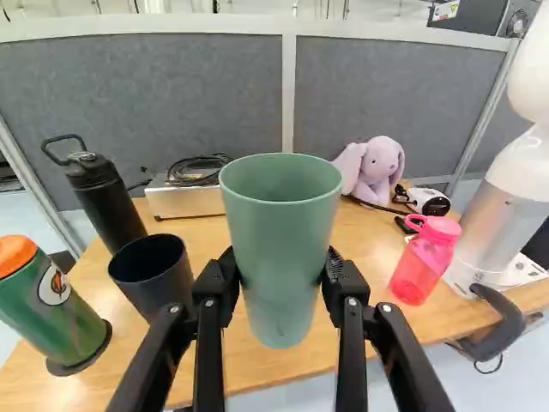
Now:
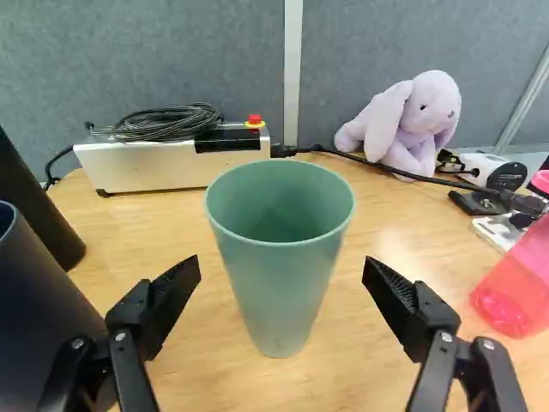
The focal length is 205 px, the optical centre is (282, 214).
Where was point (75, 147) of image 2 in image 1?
[145, 189]
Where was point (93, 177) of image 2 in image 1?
[153, 208]
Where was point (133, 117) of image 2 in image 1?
[177, 164]
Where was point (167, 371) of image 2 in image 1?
hidden
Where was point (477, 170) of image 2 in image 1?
[416, 201]
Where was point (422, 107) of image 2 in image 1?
[373, 161]
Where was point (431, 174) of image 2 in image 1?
[386, 204]
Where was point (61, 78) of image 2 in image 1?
[124, 136]
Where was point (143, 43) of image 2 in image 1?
[185, 114]
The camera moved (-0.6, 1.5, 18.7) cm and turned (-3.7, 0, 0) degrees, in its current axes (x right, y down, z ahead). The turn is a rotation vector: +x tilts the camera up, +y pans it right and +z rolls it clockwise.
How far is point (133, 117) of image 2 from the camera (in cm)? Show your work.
Match in image 1: (177, 164)
Lens distortion: small
Corrected for the turn = (177, 164) rotated by (3.7, 0, 0) degrees = (175, 150)
Shift in x = 175 - 133 = 42 px
Pixels from centre = 175 - 282 = -107 px
Depth = (focal length * move right - pixels from centre * move ahead) / shift = (205 * (-0.6) - (-107) * 18.7) / 42 = (-123 - (-2000.9)) / 42 = 1877.9 / 42 = 44.7 cm
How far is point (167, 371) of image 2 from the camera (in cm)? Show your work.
Match in image 1: hidden, so can't triangulate
Estimated depth ≈ 18.5 cm
